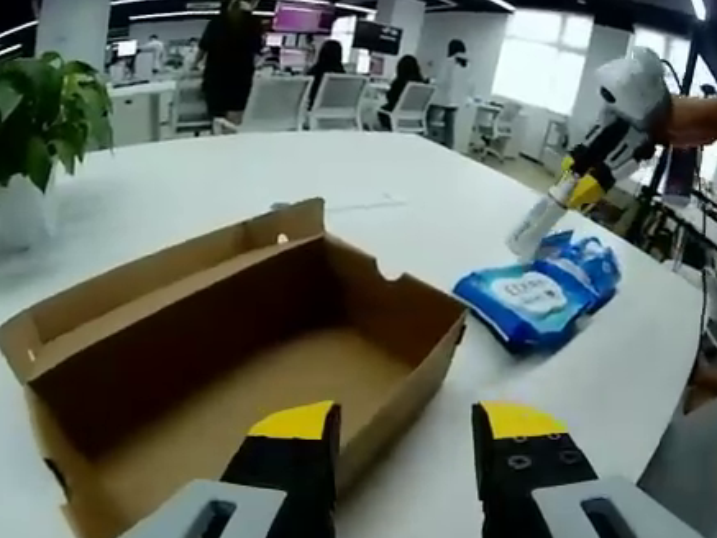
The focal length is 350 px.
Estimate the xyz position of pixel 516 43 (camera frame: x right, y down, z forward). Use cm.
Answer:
(242.1, -366.2, 430.3)

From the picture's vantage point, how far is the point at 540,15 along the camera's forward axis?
12.445ft

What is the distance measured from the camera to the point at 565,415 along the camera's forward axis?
0.262 metres

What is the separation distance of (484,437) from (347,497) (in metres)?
0.168

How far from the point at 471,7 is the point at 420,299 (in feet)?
22.090

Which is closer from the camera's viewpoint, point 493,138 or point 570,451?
point 570,451

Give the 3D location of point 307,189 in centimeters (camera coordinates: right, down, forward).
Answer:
(-10.0, -15.1, 65.1)

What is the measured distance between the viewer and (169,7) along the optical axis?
13.796ft

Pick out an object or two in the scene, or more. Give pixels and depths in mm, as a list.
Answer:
- open shoe box (225, 355): 281 mm

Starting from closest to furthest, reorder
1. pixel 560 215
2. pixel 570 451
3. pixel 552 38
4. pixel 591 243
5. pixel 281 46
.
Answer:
1. pixel 570 451
2. pixel 560 215
3. pixel 591 243
4. pixel 281 46
5. pixel 552 38

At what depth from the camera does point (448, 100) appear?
10.523ft

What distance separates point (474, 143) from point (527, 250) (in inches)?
168.65

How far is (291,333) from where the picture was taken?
33.0cm

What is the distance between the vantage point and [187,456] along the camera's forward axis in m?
0.207

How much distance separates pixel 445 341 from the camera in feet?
0.738

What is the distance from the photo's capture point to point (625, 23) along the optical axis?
2751 millimetres

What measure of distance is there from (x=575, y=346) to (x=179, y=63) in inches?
243.25

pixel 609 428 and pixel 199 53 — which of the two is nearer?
pixel 609 428
